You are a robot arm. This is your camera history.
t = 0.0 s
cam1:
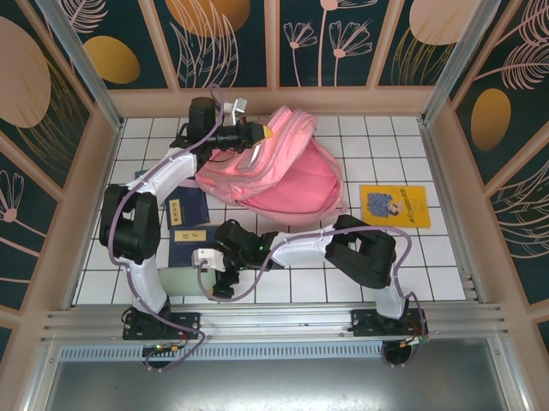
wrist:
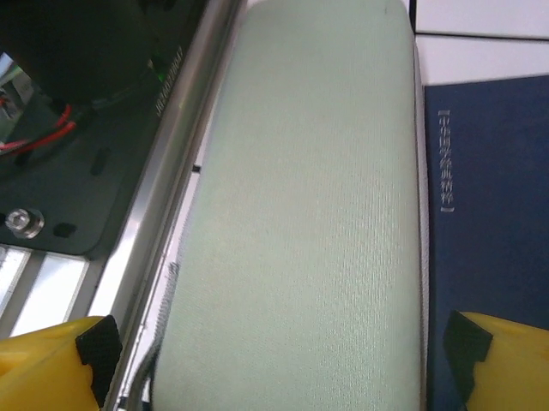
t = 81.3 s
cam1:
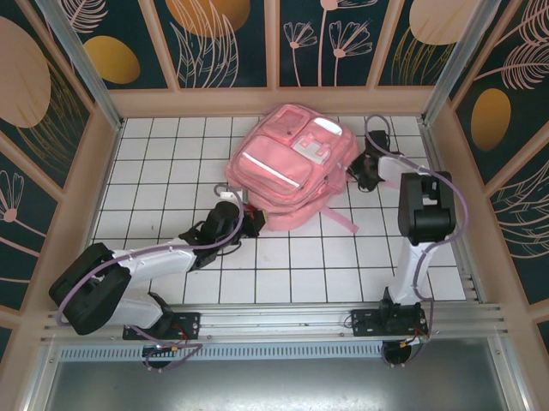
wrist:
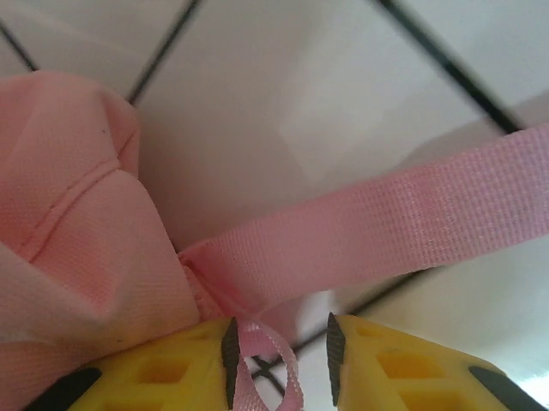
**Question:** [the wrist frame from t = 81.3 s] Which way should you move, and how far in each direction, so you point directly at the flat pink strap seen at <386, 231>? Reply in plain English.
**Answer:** 2.6 cm to the right and 3.0 cm up to line up with the flat pink strap seen at <386, 231>.

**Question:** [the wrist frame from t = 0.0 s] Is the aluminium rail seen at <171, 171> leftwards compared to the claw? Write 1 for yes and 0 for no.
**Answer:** 1

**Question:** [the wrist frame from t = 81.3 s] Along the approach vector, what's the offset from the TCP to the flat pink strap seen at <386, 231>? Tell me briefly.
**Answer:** Something like 0.5 cm.

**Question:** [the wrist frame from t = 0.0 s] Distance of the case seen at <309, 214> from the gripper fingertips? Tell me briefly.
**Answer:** 3.5 cm in a straight line.

